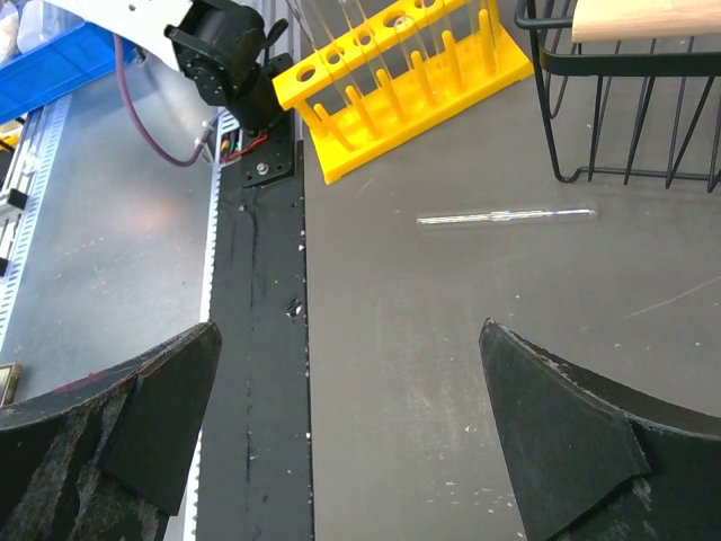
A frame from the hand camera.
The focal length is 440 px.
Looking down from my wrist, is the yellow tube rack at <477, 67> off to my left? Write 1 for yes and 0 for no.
0
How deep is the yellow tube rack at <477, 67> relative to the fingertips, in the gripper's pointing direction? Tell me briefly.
Estimated 36.1 cm.
